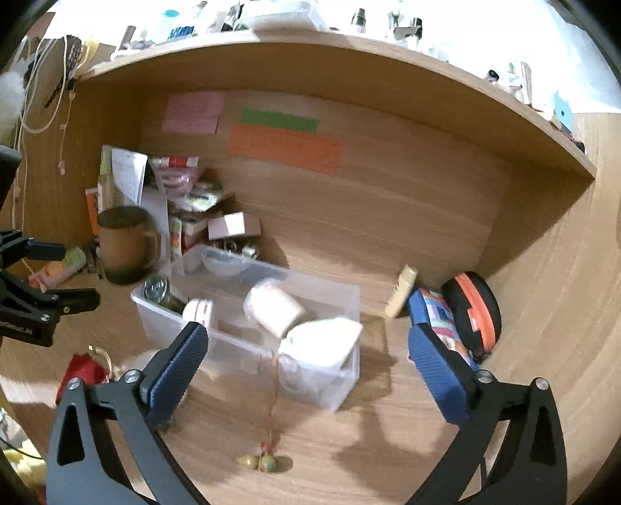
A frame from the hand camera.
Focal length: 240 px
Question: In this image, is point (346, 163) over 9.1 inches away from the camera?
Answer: Yes.

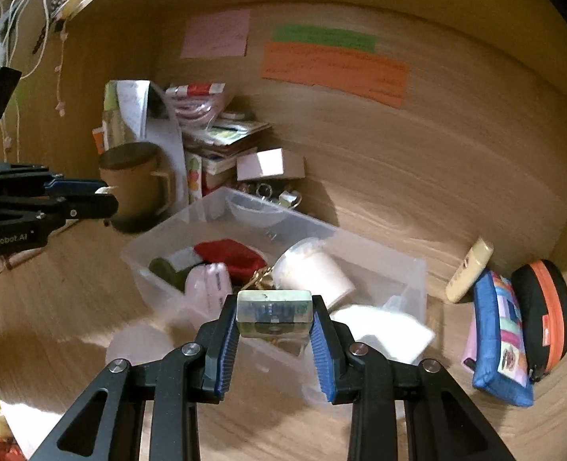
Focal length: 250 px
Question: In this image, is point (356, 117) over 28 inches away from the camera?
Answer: No.

